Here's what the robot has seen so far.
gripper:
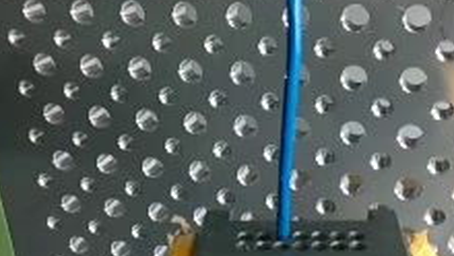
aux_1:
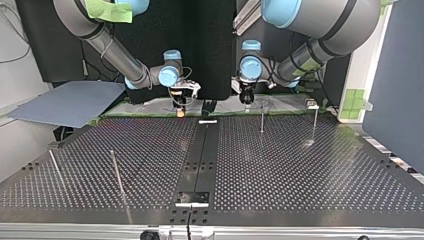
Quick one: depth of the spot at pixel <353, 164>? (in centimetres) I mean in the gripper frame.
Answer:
22
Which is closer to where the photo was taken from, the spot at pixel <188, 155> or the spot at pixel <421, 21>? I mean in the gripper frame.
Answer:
spot at pixel <421, 21>
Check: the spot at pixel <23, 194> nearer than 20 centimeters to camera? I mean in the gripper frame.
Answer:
no
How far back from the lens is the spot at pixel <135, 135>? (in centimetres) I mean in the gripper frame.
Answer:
25
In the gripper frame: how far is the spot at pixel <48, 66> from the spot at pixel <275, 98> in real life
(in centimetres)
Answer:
9
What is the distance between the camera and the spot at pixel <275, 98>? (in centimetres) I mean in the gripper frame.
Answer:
22
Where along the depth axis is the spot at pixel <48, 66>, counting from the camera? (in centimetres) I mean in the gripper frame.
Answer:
25
